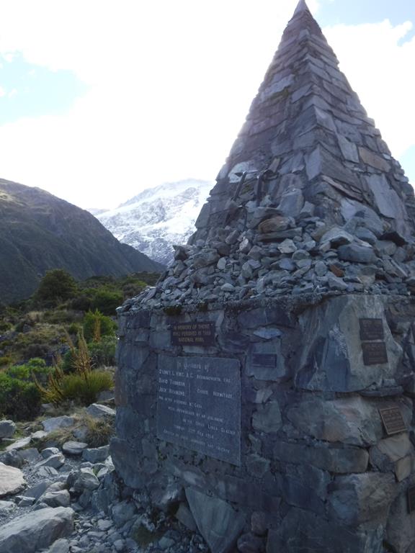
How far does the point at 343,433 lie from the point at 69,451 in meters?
4.67

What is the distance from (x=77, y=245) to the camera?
59469 millimetres

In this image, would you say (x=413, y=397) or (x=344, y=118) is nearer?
(x=413, y=397)

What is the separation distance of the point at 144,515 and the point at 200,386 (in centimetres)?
154

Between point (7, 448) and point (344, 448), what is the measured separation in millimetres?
5491

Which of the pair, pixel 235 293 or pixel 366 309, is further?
pixel 235 293

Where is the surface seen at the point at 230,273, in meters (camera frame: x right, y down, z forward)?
(0.21, -0.03, 3.85)

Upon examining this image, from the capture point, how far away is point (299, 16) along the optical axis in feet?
18.4

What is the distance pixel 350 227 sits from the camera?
3752mm

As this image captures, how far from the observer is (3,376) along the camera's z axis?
9.20 meters

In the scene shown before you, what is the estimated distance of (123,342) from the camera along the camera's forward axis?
495 centimetres

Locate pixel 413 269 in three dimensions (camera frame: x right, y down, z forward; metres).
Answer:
(1.90, -0.06, 3.86)

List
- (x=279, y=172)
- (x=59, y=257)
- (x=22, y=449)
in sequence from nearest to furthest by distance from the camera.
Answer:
(x=279, y=172), (x=22, y=449), (x=59, y=257)

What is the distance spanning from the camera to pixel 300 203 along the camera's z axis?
12.8 feet

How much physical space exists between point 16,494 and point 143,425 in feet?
6.29

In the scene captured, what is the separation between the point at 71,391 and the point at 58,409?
42cm

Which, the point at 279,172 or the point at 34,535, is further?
the point at 279,172

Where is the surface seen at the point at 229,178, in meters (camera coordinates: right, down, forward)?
(0.27, -1.21, 5.16)

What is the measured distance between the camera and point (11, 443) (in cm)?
660

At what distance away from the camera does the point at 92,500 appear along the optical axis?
4.60 m

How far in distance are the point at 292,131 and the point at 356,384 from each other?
2986 mm

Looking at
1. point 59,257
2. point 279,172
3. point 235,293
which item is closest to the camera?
point 235,293

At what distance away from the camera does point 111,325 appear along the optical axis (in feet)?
48.0
